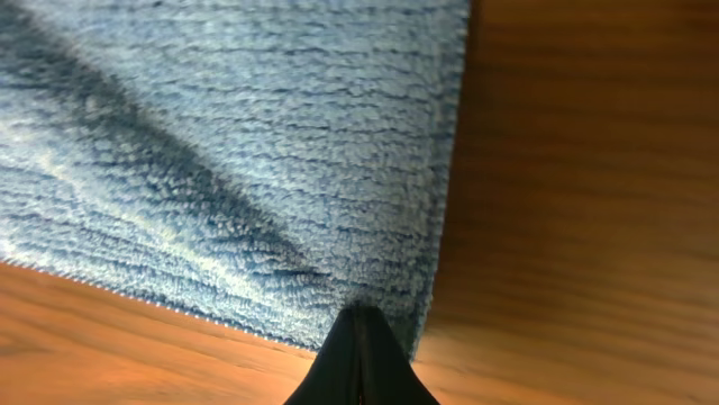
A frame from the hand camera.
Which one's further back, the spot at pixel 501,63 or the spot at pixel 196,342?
the spot at pixel 196,342
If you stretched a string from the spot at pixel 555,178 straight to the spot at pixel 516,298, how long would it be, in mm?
approx. 30 mm
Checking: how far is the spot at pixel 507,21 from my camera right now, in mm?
approx. 67 mm
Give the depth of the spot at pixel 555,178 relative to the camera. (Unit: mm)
approx. 75 mm
